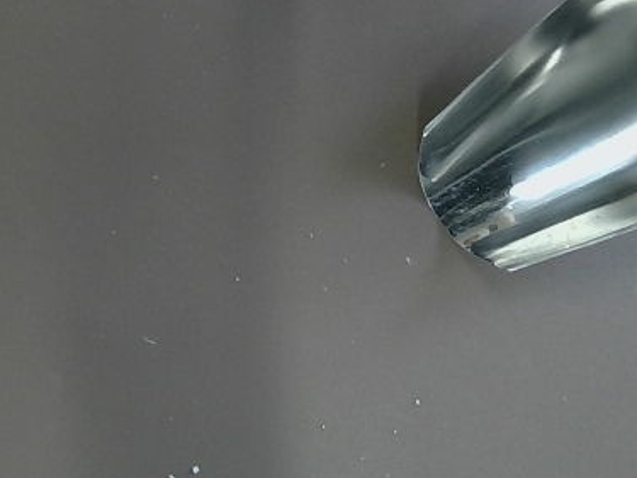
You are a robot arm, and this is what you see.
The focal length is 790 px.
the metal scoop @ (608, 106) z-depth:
31.0 centimeters.
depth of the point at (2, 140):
35.0 centimeters.
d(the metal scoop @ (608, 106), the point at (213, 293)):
18.5 centimeters.
